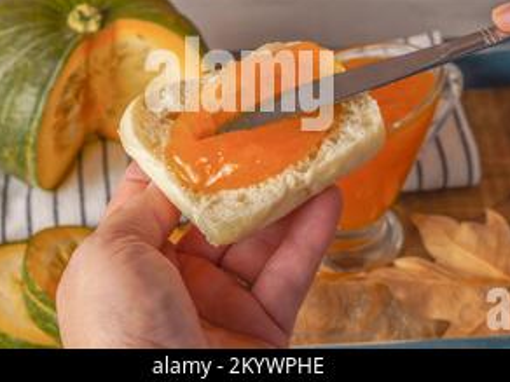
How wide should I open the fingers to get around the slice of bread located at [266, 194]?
Approx. 8.8 centimetres
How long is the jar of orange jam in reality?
Approx. 10.1 centimetres
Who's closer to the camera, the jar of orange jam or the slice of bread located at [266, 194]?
The slice of bread
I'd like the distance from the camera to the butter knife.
Approx. 80.2 centimetres
